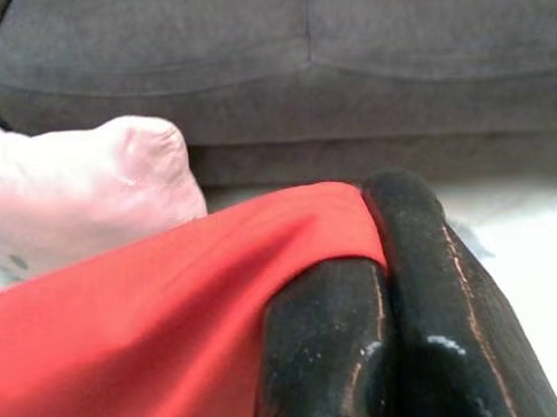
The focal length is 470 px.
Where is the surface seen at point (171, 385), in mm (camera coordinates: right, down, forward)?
(-18, 29, 77)

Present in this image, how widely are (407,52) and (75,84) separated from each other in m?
0.49

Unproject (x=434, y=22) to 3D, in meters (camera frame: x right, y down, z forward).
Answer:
(0.219, -0.261, 0.636)

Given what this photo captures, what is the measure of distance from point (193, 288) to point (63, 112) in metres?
0.74

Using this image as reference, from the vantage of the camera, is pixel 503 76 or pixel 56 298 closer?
pixel 56 298

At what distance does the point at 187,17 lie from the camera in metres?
0.67

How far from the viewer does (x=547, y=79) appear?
0.65 meters

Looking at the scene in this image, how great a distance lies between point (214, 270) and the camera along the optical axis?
0.233ft

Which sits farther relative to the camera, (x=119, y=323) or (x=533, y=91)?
(x=533, y=91)

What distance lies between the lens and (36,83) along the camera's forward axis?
27.33 inches

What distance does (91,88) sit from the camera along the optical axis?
27.23 inches

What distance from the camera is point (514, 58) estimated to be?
2.088ft

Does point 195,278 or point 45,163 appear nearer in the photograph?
point 195,278

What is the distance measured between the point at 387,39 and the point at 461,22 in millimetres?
104

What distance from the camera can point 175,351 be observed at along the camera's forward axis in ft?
0.25

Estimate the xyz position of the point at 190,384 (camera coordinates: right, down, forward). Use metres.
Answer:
(-0.014, 0.029, 0.076)

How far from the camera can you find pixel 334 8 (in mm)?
660

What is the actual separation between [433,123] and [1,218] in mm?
694

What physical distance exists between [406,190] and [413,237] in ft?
0.04

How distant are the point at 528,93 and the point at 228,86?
1.464 ft

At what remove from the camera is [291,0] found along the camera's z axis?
0.67 meters
